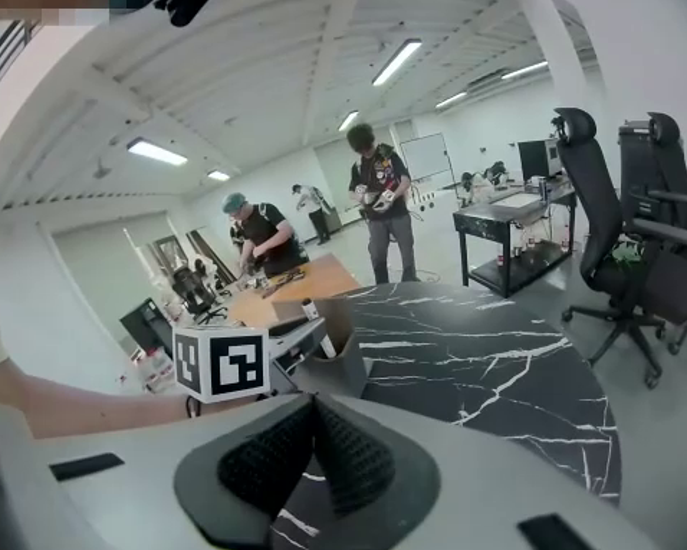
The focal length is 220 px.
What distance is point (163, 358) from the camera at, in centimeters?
About 228.0 cm
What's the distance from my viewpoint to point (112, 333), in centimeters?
About 202.4 cm
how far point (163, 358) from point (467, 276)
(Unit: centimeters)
About 380.5 cm
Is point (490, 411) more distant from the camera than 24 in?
No
